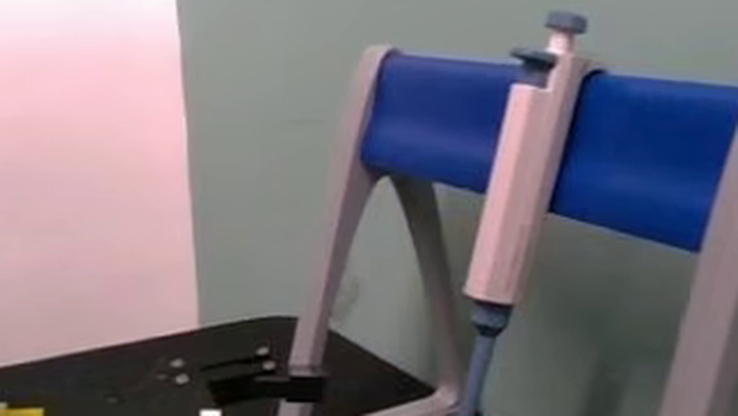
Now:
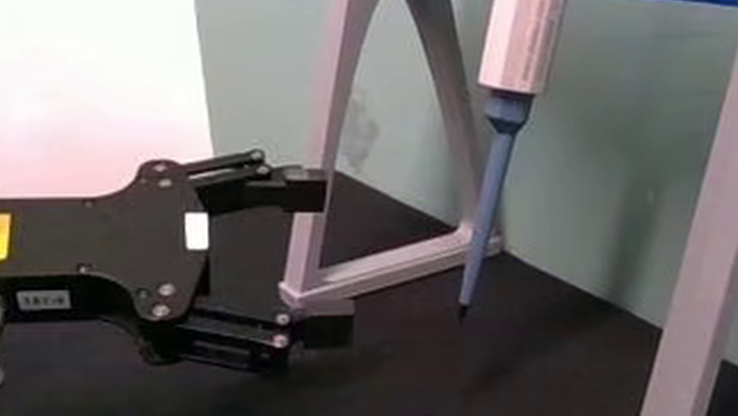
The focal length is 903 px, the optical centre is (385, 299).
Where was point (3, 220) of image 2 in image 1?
[36, 415]
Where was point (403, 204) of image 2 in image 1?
[385, 362]
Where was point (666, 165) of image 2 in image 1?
[629, 352]
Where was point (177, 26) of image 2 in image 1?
[171, 175]
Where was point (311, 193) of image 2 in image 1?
[312, 386]
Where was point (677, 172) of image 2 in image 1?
[640, 359]
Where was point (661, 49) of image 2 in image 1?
[625, 249]
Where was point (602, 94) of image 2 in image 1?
[571, 282]
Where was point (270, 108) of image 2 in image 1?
[258, 258]
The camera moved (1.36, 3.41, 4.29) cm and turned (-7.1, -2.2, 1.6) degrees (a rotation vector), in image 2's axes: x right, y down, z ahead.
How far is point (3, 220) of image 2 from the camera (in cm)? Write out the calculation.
In image 1: (36, 415)
Lens distortion: small
With the camera's turn undone = (36, 415) rotated by (7.1, 2.2, -1.6) degrees = (80, 311)
Shift in y = 311 - 220 = 91 px
Pixels from centre = 311 - 299 = 12 px
Depth = (focal length · move down - pixels from centre · move ahead) / shift = (903 · 3.41 - 12 · 4.29) / 91 = (3079.23 - 51.48) / 91 = 3027.75 / 91 = 33.3 cm
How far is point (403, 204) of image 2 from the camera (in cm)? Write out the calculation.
In image 1: (385, 362)
Lens distortion: small
With the camera's turn undone = (385, 362) rotated by (7.1, 2.2, -1.6) degrees = (420, 249)
Shift in y = 249 - 204 = 45 px
Pixels from centre = 249 - 299 = -50 px
Depth = (focal length · move down - pixels from centre · move ahead) / shift = (903 · 3.41 - (-50) · 4.29) / 45 = (3079.23 - (-214.5)) / 45 = 3293.73 / 45 = 73.2 cm
